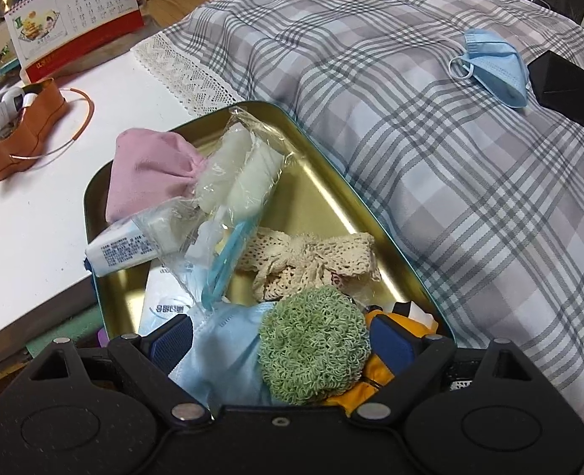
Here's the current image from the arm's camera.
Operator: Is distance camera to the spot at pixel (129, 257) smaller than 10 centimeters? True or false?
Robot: False
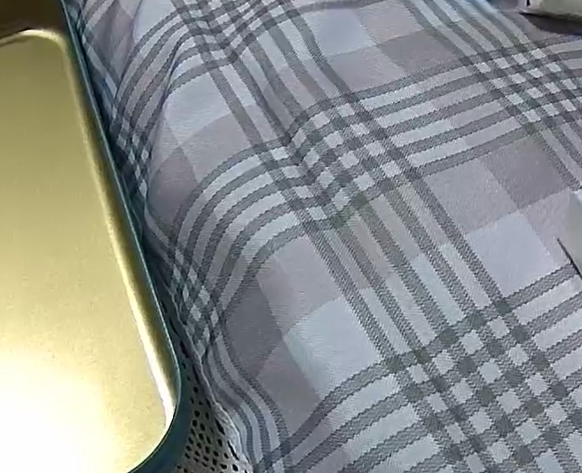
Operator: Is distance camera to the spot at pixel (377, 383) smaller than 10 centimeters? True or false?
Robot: False
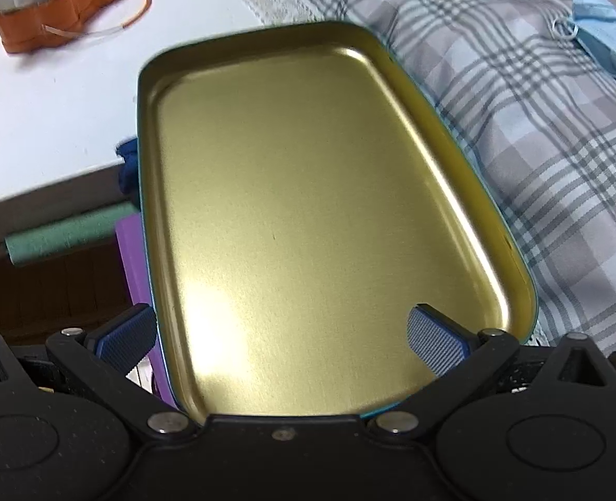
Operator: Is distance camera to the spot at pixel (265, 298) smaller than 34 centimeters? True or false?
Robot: True
